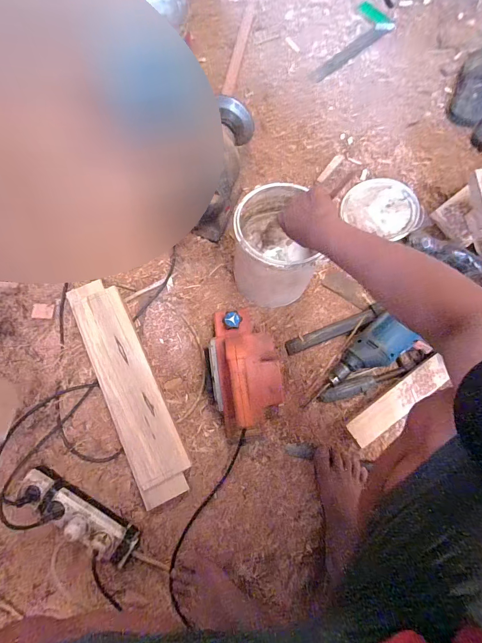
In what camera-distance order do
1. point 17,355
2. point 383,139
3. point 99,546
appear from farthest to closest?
point 383,139 → point 17,355 → point 99,546

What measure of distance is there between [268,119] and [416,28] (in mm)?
600

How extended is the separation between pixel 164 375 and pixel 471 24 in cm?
142.8

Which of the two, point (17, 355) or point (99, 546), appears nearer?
point (99, 546)

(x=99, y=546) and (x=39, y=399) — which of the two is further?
(x=39, y=399)

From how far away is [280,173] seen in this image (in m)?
0.88

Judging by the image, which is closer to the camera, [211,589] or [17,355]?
[211,589]

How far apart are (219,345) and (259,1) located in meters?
1.21

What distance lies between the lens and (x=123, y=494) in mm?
610

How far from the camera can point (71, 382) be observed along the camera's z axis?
0.68m

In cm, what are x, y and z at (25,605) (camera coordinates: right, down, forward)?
(-41.3, 54.4, 57.0)

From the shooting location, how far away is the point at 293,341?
2.312ft

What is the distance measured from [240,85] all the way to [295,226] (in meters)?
0.71

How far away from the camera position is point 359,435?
599 mm

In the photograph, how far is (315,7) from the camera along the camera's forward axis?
109.7cm

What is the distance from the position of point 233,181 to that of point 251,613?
2.788 feet

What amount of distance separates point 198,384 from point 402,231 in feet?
2.02

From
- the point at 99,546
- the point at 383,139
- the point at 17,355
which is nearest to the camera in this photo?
the point at 99,546

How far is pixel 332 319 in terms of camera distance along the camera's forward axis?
0.75 meters

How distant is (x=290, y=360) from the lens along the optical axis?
697mm

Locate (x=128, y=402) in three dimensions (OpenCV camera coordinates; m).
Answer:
(-0.223, 0.162, 0.618)

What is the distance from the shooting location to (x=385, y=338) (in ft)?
2.10

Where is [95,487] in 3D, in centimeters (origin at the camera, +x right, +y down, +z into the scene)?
(-29.3, 33.4, 61.3)
